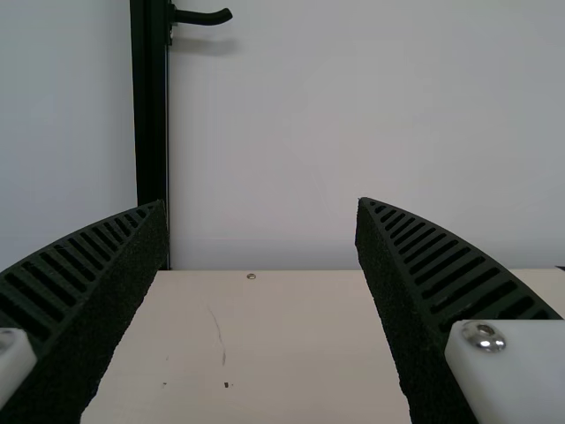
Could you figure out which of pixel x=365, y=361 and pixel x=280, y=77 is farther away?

Between pixel x=365, y=361 and pixel x=280, y=77, the one lying at greater depth is pixel x=280, y=77.

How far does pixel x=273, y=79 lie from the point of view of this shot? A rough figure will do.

From the look of it, pixel x=273, y=79 is 51 cm from the camera.

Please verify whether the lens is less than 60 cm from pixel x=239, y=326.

Yes.

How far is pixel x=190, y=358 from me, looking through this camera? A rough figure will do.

The picture puts pixel x=190, y=358 at a depth of 37 cm.

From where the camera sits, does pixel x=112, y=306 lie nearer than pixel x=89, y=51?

Yes.

